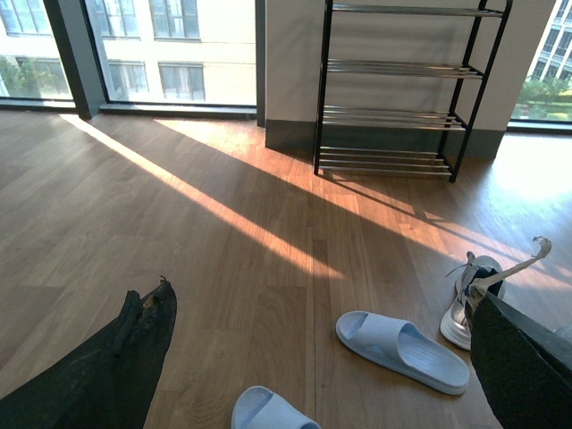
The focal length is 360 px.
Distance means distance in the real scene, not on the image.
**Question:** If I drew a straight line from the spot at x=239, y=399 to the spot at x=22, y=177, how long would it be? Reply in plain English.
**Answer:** It's about 44.3 inches.

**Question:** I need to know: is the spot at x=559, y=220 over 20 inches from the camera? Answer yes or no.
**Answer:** Yes

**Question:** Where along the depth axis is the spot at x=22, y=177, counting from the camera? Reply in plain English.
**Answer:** I'd estimate 47.5 inches.

